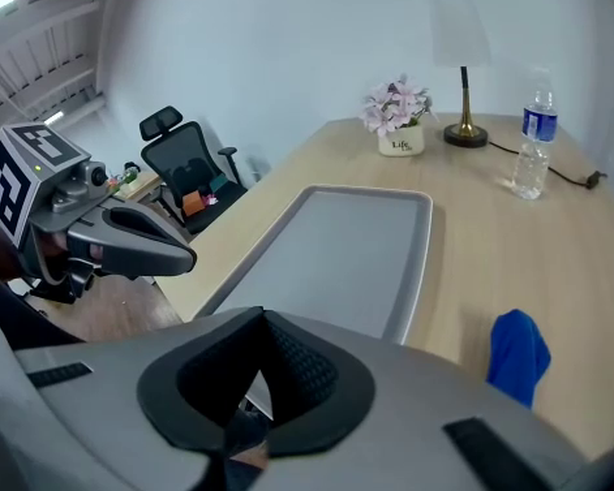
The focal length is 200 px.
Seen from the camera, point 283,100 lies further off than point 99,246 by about 81.3 centimeters.
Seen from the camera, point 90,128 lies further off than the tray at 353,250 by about 173.5 centimeters.
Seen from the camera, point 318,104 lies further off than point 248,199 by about 30.3 centimeters.
